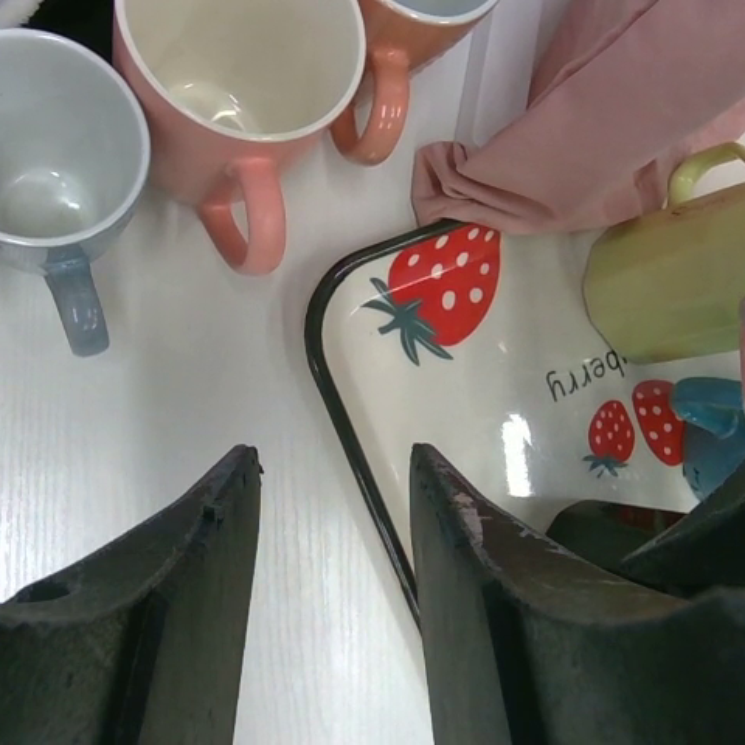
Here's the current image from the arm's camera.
To avoid a collision with the grey-blue mug at (27, 124), should the gripper sidestep left or right?
=> right
Compared to the strawberry-printed white tray at (464, 363), is the grey-blue mug at (27, 124) more to the left or to the right in this photo?
=> left
Direction in the image for moving the strawberry-printed white tray at (464, 363) to the grey-blue mug at (27, 124)? Answer up or down.
=> up
